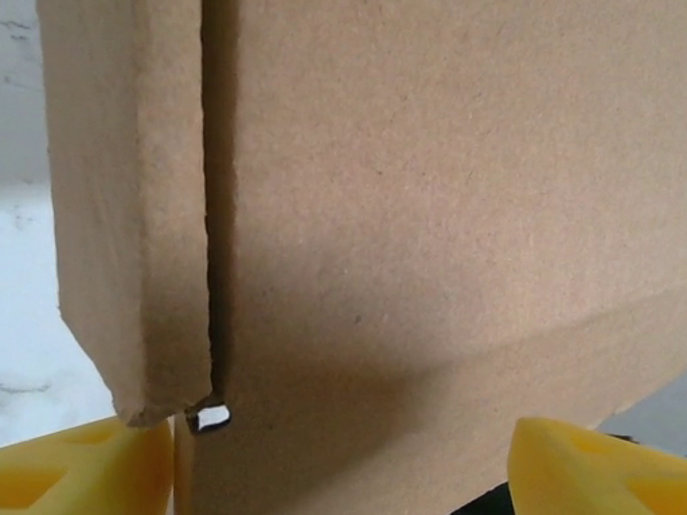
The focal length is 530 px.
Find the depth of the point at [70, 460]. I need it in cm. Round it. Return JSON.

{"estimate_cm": 7}

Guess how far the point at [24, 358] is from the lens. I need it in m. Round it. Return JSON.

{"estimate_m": 0.24}

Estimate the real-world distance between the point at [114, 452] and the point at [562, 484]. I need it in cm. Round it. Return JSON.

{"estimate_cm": 6}

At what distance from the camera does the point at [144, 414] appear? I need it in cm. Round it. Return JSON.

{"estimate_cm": 6}

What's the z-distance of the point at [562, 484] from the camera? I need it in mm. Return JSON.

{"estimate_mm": 72}

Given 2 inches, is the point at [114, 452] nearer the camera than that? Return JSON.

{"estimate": false}

